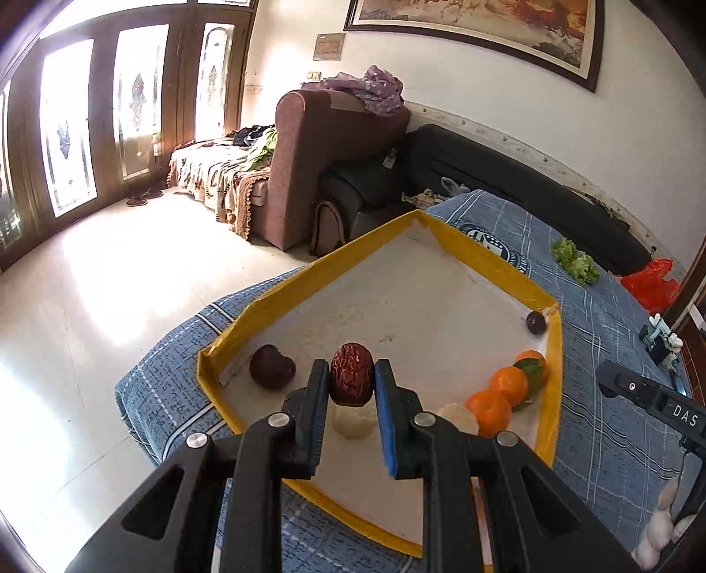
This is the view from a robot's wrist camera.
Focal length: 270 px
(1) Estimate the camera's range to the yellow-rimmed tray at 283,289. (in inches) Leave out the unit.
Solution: 7.2
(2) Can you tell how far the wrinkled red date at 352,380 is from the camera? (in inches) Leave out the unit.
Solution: 4.1
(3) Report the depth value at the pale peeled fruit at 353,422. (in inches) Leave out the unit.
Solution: 5.5
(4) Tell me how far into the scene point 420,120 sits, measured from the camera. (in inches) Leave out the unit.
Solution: 62.1
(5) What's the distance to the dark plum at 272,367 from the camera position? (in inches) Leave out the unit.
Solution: 6.2
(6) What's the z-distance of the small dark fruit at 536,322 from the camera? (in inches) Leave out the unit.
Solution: 10.5
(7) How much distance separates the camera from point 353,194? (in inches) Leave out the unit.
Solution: 49.2
